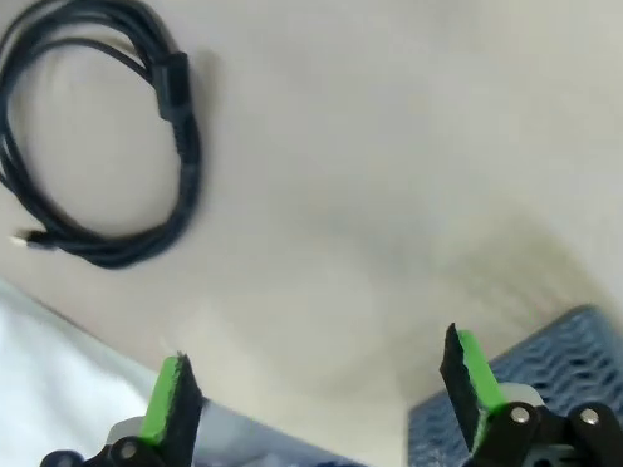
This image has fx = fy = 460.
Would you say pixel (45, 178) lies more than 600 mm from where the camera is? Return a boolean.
false

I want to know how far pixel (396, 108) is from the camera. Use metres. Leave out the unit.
0.227

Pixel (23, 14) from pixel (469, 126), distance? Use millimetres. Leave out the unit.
259

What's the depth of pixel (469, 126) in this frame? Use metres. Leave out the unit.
0.228

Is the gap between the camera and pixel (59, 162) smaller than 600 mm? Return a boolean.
true

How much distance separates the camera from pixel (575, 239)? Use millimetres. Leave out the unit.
259

